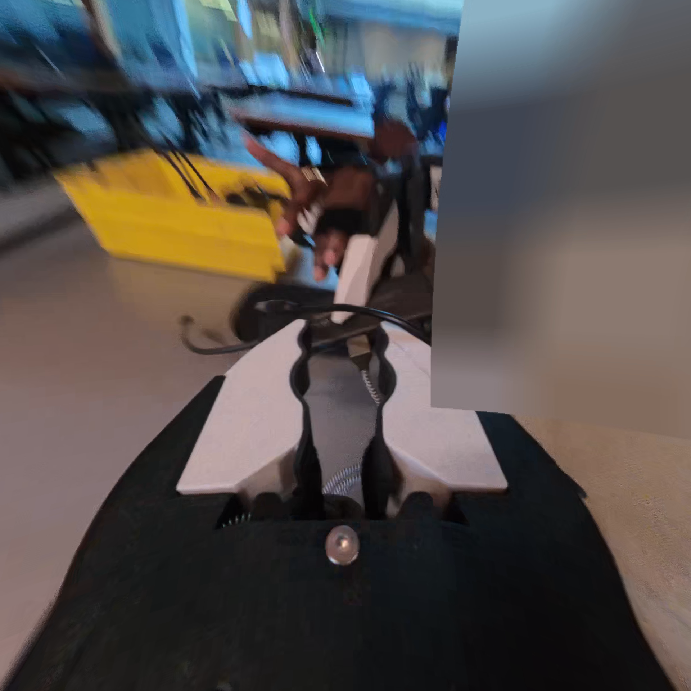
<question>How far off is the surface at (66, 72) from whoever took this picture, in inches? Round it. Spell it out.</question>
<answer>Seventy-two inches</answer>
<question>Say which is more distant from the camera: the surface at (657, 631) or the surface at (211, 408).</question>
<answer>The surface at (657, 631)</answer>
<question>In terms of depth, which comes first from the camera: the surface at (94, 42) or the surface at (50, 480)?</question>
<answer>The surface at (50, 480)</answer>
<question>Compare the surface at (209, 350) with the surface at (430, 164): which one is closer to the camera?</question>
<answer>The surface at (430, 164)</answer>
